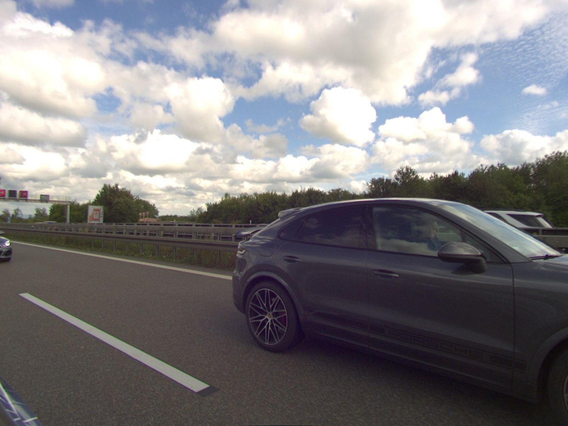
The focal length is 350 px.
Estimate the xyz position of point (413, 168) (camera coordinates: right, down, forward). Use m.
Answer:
(19.13, -6.36, 52.42)

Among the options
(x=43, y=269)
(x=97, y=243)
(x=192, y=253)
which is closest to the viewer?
(x=43, y=269)

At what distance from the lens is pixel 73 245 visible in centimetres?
2005

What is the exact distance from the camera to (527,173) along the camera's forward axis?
2721 inches

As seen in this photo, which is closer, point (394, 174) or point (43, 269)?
point (43, 269)

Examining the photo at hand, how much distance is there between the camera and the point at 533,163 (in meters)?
69.0

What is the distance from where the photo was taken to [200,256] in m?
12.9

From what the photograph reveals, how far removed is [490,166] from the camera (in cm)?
7563

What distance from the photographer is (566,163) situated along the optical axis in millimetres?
60581

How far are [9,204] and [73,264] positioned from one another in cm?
7976

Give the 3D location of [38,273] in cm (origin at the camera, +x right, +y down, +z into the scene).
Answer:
(-688, 164, 992)

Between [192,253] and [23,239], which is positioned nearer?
[192,253]

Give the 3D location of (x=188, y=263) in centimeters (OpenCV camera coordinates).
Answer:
(-326, 167, 1210)

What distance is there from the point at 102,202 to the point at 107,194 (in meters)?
4.89

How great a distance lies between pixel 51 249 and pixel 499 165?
81.4 meters

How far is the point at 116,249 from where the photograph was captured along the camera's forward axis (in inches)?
682

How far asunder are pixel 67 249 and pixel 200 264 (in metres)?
11.0

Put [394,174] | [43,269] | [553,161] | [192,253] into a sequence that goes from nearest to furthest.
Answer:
[43,269]
[192,253]
[394,174]
[553,161]

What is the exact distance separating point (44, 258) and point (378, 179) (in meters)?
49.2

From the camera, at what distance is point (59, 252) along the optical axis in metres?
16.2

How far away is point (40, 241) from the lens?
81.4 ft

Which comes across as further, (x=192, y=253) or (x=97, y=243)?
(x=97, y=243)

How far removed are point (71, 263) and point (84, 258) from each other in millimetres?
1318
